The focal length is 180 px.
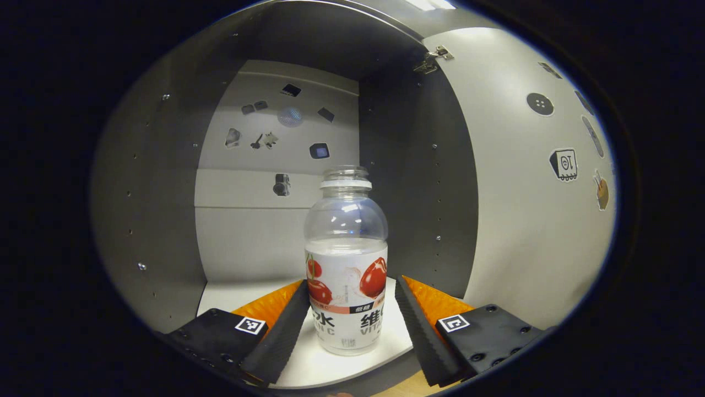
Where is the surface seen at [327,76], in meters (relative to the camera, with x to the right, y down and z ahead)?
(-0.070, -0.409, 0.391)

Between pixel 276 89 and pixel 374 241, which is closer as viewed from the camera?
pixel 374 241

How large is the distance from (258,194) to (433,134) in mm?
322

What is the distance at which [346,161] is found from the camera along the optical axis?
1.308 feet

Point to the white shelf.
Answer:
(324, 361)

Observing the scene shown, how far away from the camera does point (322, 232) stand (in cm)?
11.6

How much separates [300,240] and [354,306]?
0.247 metres

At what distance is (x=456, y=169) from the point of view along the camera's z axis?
0.693 feet

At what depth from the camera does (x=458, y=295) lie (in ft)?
0.598

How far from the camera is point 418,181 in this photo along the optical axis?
271mm

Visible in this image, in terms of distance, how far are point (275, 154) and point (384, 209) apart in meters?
0.247

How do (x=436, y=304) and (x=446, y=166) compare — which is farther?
(x=446, y=166)

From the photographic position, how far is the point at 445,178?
0.745 ft

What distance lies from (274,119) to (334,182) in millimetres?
304

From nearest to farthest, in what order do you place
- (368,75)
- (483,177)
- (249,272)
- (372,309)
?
(372,309)
(483,177)
(249,272)
(368,75)

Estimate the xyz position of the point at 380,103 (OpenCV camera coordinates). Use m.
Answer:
(0.068, -0.261, 0.357)

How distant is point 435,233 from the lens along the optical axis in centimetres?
23.6

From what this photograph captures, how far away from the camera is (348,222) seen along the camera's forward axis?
0.115 meters
